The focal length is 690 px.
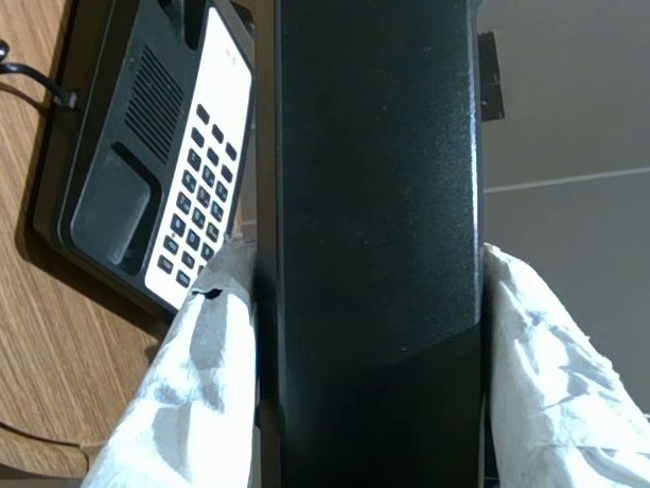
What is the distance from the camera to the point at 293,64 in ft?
0.324

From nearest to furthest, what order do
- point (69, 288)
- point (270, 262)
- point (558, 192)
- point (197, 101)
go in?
point (270, 262) → point (69, 288) → point (197, 101) → point (558, 192)

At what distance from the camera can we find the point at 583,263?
1.130 metres

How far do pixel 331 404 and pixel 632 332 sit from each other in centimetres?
108.8

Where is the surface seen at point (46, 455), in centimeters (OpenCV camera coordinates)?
(-13.8, 10.5, 33.1)

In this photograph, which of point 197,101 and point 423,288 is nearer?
point 423,288

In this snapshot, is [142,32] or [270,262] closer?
[270,262]

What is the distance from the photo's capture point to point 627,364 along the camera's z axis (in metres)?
1.048

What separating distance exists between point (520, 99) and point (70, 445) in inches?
30.65

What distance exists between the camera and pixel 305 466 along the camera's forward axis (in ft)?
0.308

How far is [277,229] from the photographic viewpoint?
9.5 centimetres

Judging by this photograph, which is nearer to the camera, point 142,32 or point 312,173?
point 312,173

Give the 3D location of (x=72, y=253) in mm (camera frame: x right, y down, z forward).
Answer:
(-125, 5, 341)

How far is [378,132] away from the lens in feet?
0.323

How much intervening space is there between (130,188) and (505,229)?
905mm

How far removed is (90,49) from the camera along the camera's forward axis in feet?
1.263

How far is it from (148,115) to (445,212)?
1.087ft

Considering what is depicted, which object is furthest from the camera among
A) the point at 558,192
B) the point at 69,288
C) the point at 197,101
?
the point at 558,192

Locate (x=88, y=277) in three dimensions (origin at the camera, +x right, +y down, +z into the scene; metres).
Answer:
(-0.136, 0.020, 0.394)

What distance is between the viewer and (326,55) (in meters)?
0.099

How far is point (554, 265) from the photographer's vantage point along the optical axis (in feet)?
3.752

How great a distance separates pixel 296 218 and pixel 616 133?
1040 mm

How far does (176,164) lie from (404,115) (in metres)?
0.343
